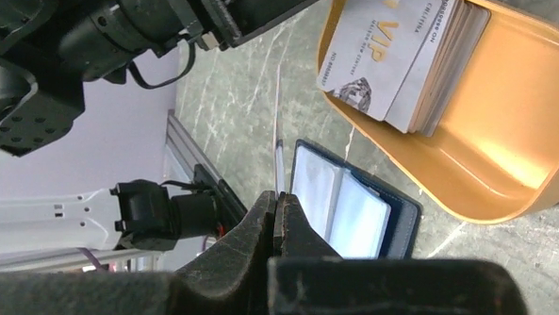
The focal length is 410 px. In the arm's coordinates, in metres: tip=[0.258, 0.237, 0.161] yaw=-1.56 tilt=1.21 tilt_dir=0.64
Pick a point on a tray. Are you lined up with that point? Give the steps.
Tray: at (529, 124)
Where the gripper would land if lowered straight down: (511, 181)
Offset right in the image ~ 0.010 m
Offset up in the image ~ 0.032 m
Image right, in the arm's axes = (cos(yaw), sin(yaw)) = (cos(-1.56), sin(-1.56)) = (0.011, -1.000)
Image up, in the arm's axes = (-sin(yaw), cos(yaw)) = (1.000, 0.011)
Move = offset right * image right + offset up * image up = 0.010 * (0.011, -1.000) + 0.032 * (1.000, 0.011) = (0.032, -0.010) m
New position = tip + move = (0.258, 0.237) + (0.032, -0.010) = (0.290, 0.227) m
Distance to move = sqrt(0.032**2 + (-0.010)**2) = 0.034 m
Lined up (within 0.02 m)? 0.034 >= 0.02, so no
